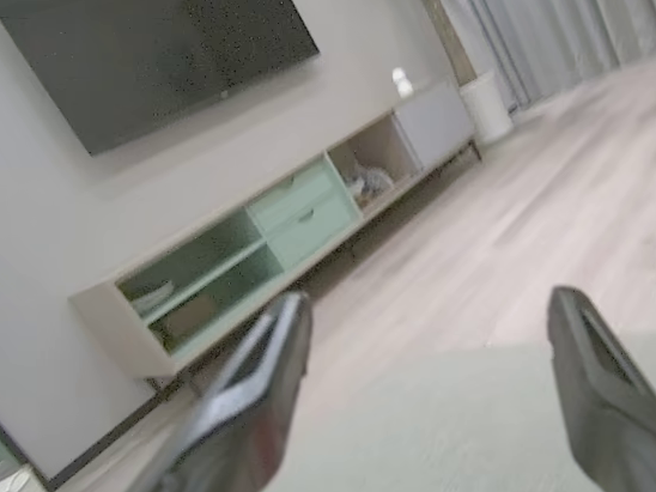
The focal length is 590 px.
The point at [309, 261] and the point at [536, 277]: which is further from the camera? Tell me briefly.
My answer is the point at [309, 261].
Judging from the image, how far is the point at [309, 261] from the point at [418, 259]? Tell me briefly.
Straight line: 0.42 m.
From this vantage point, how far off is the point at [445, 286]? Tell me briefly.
About 1.68 m from the camera.
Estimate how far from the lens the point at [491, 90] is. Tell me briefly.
About 3.15 m.
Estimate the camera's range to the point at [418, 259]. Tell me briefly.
It's about 2.06 m away.
